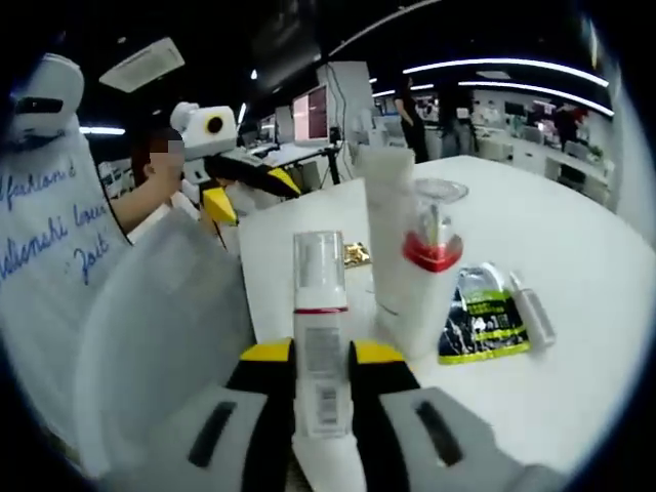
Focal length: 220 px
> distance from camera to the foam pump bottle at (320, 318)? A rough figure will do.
Its depth is about 0.10 metres.
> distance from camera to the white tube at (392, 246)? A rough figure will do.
Its depth is about 0.17 metres.
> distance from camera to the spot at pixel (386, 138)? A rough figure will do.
Its depth is about 3.17 metres.
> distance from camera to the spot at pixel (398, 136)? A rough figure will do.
Its depth is about 2.97 metres.
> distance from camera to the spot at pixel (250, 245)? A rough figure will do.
Its depth is about 0.46 metres.
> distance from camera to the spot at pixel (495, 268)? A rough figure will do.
Its depth is about 0.25 metres.
